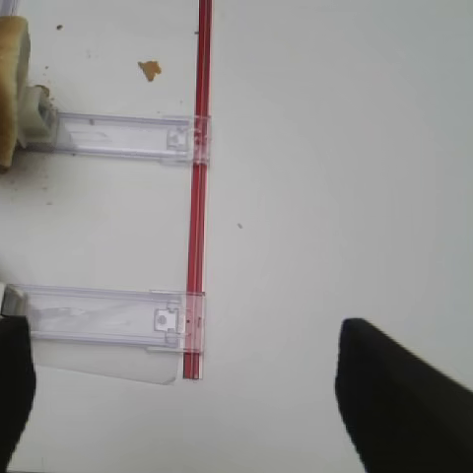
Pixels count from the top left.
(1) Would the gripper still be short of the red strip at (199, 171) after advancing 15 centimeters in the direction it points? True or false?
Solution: true
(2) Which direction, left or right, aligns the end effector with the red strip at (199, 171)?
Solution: right
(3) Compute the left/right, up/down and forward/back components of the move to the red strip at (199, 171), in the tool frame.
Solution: right 1.2 centimeters, down 2.1 centimeters, forward 24.2 centimeters
